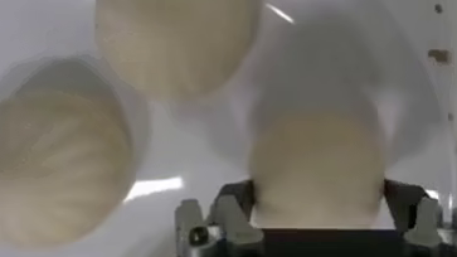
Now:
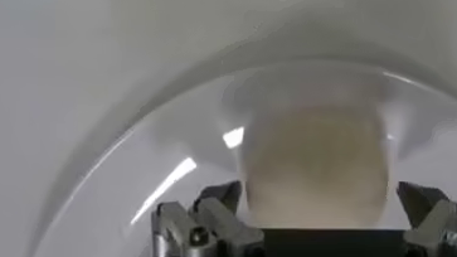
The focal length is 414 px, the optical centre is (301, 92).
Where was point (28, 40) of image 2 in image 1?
out of view
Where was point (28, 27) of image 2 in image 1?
out of view
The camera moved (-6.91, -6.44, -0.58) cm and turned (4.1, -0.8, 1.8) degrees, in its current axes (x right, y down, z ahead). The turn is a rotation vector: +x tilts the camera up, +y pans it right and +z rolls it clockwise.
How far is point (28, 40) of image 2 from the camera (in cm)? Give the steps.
Match in image 1: out of view, so can't triangulate
Estimated depth ~ 23.7 cm
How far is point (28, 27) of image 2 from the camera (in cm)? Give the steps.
Match in image 1: out of view, so can't triangulate
Estimated depth ~ 23.8 cm
